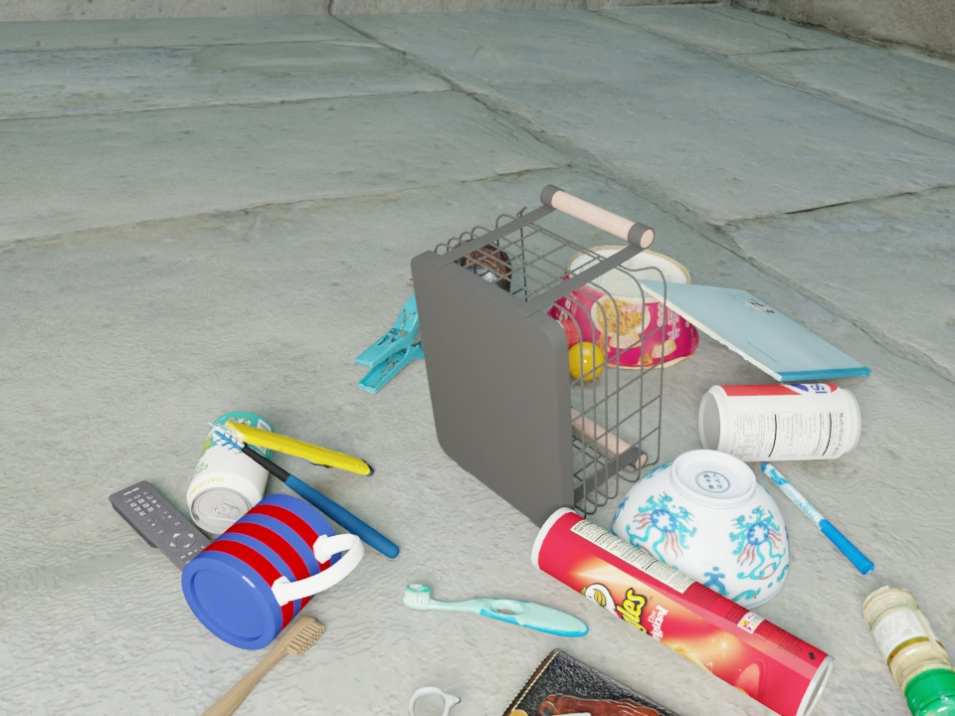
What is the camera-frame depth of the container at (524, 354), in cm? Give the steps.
Edges: (541, 190), (539, 525)
Physical size across the line of sight ≈ 27.2 cm
Size in the image = √((541 - 539)² + (525 - 190)²) = 335 px
Focal length ≈ 910 px
Depth = focal length · physical size / size in the image = 910 · 27.2 / 335 = 73.9 cm
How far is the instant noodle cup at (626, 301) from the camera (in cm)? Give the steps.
Edges: (548, 314), (679, 315)
Physical size across the line of sight ≈ 14.6 cm
Size in the image = √((679 - 548)² + (315 - 314)²) = 131 px
Depth = focal length · physical size / size in the image = 910 · 14.6 / 131 = 101.4 cm
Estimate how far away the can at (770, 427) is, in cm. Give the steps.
Edges: (698, 424), (861, 419)
Physical size across the line of sight ≈ 15.0 cm
Size in the image = √((861 - 698)² + (424 - 419)²) = 163 px
Depth = focal length · physical size / size in the image = 910 · 15.0 / 163 = 83.7 cm
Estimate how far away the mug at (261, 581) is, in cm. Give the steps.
Edges: (203, 626), (324, 518)
Physical size across the line of sight ≈ 10.9 cm
Size in the image = √((324 - 203)² + (626 - 518)²) = 162 px
Depth = focal length · physical size / size in the image = 910 · 10.9 / 162 = 61.2 cm
